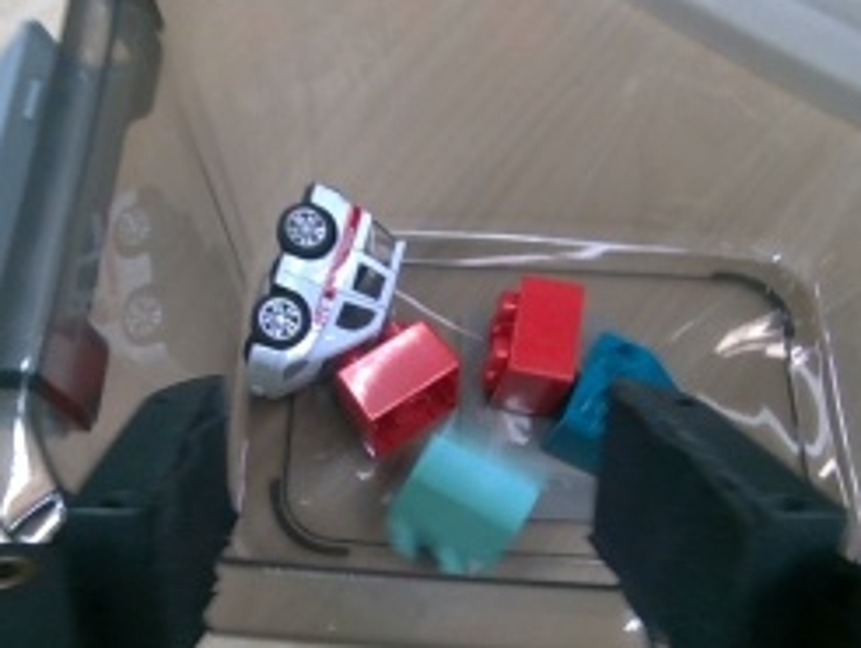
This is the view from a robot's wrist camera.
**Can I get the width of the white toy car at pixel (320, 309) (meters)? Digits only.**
0.035

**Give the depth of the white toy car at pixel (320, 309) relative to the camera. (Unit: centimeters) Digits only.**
21.8

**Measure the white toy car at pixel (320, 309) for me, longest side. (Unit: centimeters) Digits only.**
5.7

